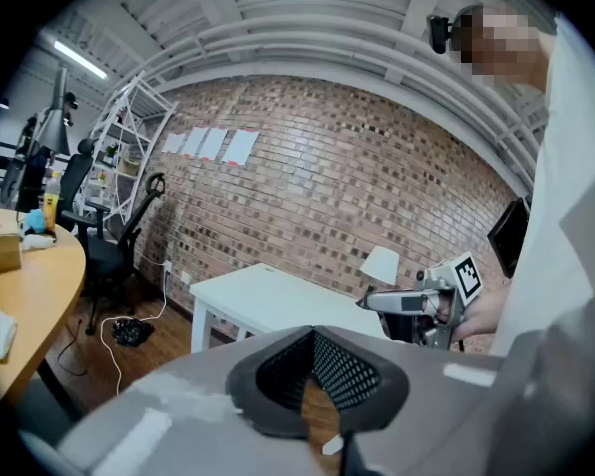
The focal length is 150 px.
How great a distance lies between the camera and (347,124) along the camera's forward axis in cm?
96.1

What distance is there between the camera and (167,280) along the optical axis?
1.143 meters

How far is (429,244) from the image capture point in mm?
825

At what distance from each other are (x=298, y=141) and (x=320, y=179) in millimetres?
348

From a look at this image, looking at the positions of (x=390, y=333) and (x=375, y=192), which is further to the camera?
(x=375, y=192)

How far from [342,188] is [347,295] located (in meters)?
0.700

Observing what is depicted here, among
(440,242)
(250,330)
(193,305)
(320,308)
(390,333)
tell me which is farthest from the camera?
(193,305)

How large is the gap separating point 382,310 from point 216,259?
114.6cm

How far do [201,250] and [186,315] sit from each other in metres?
0.637

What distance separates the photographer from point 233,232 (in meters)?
1.047

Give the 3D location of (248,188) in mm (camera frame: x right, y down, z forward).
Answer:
(-351, -357, 1046)

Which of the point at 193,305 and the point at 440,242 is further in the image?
the point at 193,305

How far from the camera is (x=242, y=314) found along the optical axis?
1.274ft

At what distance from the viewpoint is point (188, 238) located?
1.115 metres

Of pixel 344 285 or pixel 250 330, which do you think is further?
pixel 344 285

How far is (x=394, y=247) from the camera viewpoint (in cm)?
86.9

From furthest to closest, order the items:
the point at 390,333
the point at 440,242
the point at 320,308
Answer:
the point at 440,242 → the point at 320,308 → the point at 390,333

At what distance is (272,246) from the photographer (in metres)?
0.996

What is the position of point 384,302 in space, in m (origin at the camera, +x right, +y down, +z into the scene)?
(0.117, 0.087, 0.175)

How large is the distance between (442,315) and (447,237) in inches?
43.87

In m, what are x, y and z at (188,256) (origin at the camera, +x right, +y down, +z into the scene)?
(-0.903, 0.140, 1.107)

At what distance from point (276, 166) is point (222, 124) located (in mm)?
744

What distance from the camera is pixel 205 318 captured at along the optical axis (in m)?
0.433
